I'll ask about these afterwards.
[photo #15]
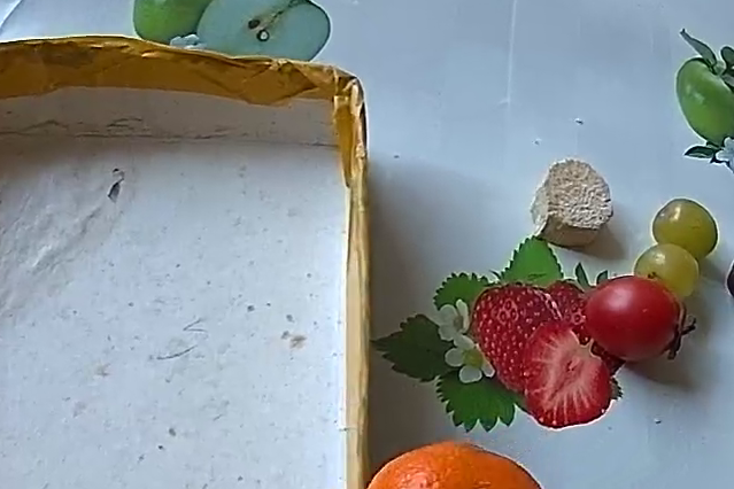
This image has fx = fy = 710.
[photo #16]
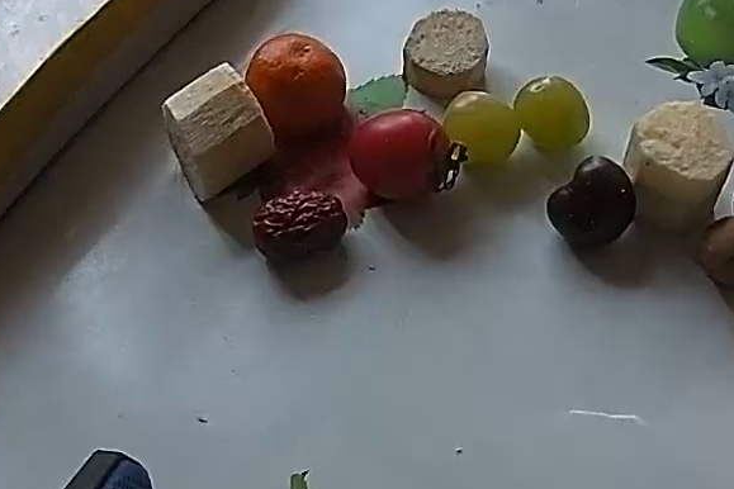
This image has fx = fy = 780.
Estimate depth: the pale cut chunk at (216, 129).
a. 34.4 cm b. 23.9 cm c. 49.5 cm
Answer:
b
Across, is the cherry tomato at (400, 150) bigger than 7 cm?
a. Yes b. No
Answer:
b
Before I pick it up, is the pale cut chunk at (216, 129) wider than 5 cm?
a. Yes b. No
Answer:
b
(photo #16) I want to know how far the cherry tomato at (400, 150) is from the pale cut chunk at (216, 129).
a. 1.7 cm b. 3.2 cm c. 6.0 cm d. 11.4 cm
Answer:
c
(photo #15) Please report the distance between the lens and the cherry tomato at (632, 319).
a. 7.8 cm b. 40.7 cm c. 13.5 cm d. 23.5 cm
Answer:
d
